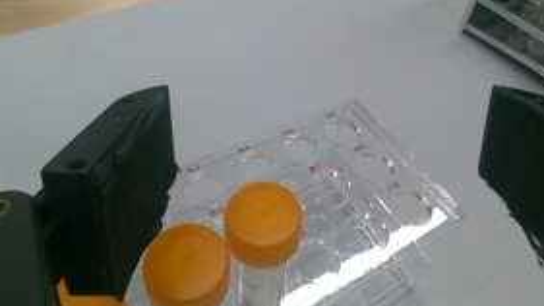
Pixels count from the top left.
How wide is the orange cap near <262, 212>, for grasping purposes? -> ~1.9 centimeters
